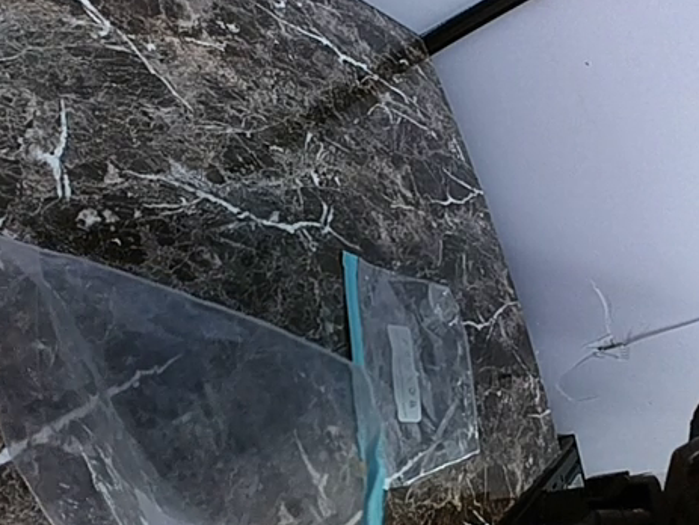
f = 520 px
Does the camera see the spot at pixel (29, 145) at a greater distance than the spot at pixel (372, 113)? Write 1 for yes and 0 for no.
0
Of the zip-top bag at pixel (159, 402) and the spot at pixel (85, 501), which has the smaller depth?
the spot at pixel (85, 501)
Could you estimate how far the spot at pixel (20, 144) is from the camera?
25.4 centimeters
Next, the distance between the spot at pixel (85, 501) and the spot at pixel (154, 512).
4.0 centimeters
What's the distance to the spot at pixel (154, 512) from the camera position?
24.0 centimeters
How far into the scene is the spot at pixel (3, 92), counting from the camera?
25.3 centimeters
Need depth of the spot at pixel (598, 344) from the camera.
72.9 centimeters
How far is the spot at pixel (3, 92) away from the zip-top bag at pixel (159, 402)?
20.8 centimeters
